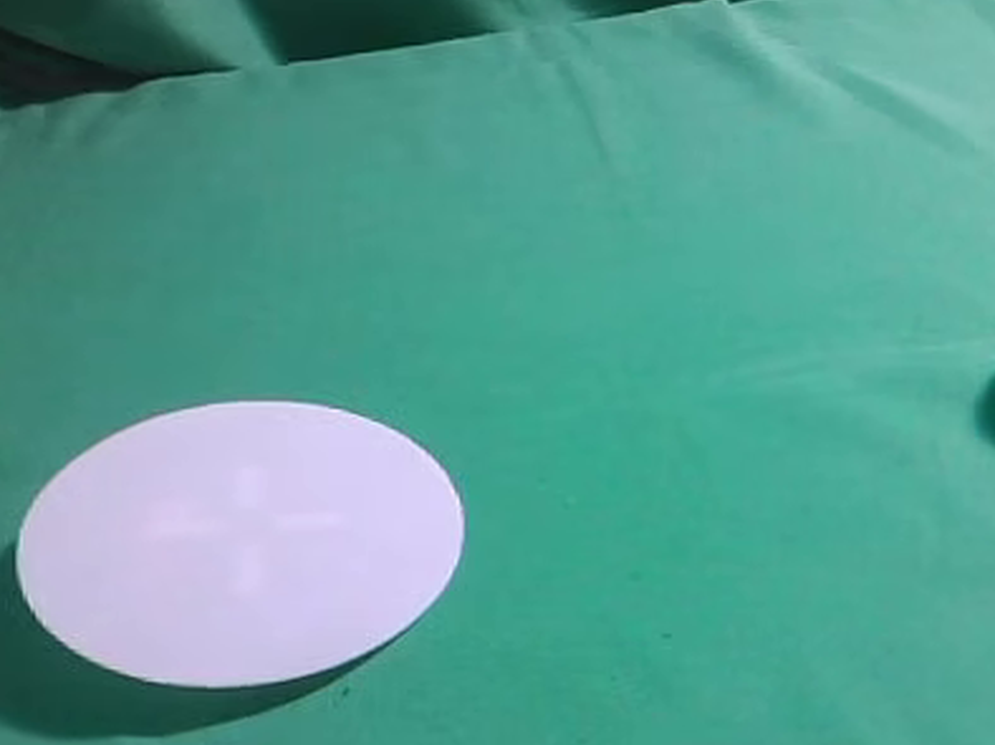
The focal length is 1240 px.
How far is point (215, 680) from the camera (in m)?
0.302
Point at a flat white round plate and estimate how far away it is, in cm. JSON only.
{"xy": [241, 541], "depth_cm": 34.0}
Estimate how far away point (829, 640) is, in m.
0.305
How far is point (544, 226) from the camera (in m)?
0.487
